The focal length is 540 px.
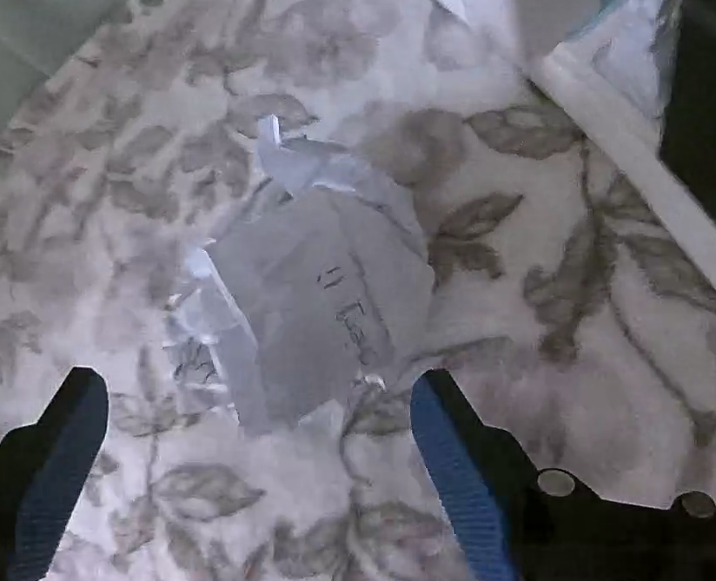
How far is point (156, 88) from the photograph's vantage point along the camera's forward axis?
0.962 ft

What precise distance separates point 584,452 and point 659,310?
0.156ft

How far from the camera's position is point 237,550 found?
0.631 ft

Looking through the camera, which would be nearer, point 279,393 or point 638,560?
point 638,560

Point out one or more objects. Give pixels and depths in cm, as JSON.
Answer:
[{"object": "crumpled paper", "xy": [314, 299], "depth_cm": 14.3}, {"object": "power strip", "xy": [647, 168], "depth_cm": 14.1}]

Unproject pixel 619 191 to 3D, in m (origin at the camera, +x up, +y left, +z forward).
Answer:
(0.030, -0.088, 0.162)

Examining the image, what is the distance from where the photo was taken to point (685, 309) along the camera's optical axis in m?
0.14

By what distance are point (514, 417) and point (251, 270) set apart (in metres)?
0.09

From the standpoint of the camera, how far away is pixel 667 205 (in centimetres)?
14.3

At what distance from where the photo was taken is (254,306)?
0.454 feet

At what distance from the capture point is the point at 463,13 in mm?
194

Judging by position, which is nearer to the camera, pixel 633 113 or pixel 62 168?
pixel 633 113

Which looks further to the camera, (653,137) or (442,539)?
(442,539)

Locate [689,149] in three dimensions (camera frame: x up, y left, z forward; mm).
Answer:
(31, -83, 110)

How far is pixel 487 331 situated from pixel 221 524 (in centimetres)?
12.8

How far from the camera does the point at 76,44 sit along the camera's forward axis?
1.107 feet

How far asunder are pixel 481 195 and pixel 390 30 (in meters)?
0.09

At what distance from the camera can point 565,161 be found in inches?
6.79
